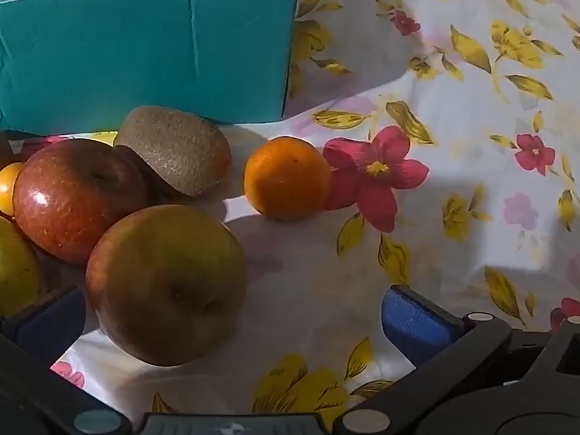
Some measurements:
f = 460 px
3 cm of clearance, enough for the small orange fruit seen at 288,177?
Nope.
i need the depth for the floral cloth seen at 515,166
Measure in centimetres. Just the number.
26.9
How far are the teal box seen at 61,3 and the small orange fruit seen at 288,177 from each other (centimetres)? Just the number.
14.0
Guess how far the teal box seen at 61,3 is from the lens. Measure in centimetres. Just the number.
19.2
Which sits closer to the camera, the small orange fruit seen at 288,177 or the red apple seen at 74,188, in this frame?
red apple
